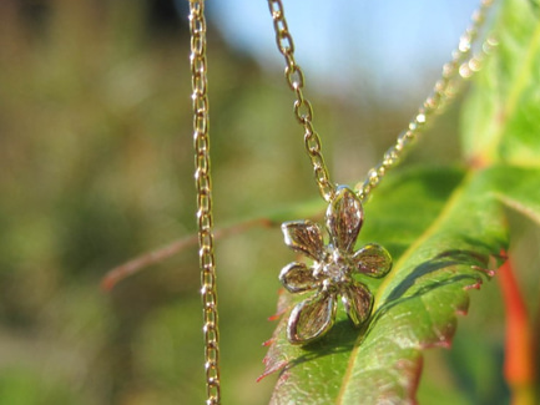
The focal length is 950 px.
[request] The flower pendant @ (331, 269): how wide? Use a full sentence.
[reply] The flower pendant @ (331, 269) measures 0.7 centimetres across.
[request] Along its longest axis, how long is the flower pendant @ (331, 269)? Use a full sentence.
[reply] The object referred to as the flower pendant @ (331, 269) is roughly 1.1 centimetres long.
